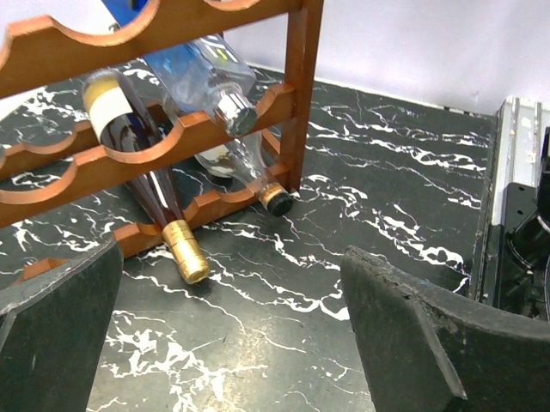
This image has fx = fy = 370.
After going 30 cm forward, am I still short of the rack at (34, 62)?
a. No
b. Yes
a. No

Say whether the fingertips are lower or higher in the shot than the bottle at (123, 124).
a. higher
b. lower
b. lower

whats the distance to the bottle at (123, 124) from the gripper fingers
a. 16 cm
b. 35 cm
b. 35 cm

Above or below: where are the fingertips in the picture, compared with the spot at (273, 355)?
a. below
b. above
b. above

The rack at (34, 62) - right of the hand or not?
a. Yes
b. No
b. No

